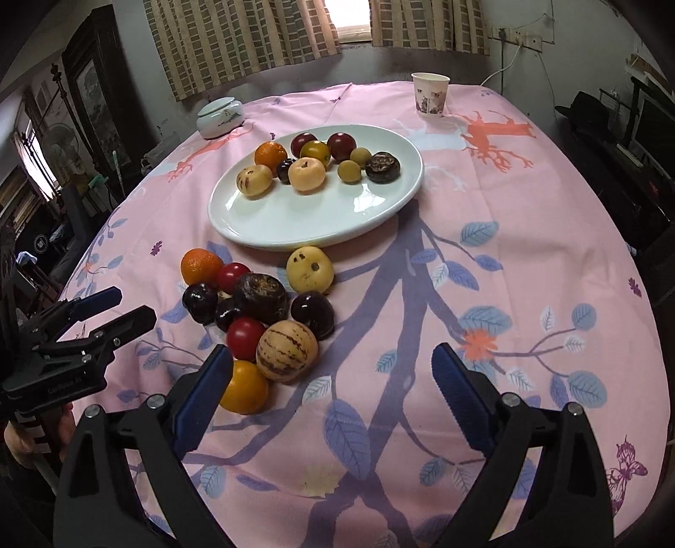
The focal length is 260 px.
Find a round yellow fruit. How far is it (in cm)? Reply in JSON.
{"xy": [287, 350], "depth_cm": 14.7}
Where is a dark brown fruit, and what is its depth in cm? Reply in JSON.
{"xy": [383, 168], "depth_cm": 26.7}
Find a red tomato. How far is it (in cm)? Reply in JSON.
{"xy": [230, 272], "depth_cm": 21.5}
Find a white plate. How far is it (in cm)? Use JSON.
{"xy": [282, 219], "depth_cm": 27.4}
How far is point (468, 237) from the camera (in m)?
0.21
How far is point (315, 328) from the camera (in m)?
0.18
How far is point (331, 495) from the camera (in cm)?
11.5
